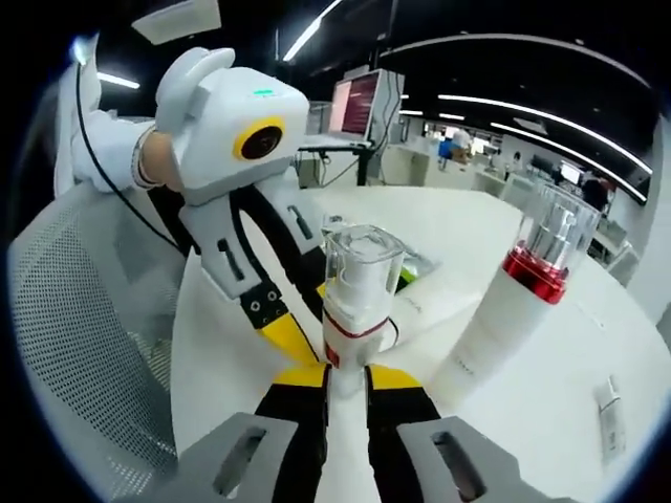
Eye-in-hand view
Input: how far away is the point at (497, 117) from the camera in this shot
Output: 349.7cm.
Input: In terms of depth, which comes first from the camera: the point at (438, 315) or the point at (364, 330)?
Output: The point at (364, 330).
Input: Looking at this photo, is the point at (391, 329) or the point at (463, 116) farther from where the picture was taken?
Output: The point at (463, 116).
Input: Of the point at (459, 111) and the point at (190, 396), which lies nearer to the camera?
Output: The point at (190, 396).
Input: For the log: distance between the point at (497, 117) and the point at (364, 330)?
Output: 595.7cm.
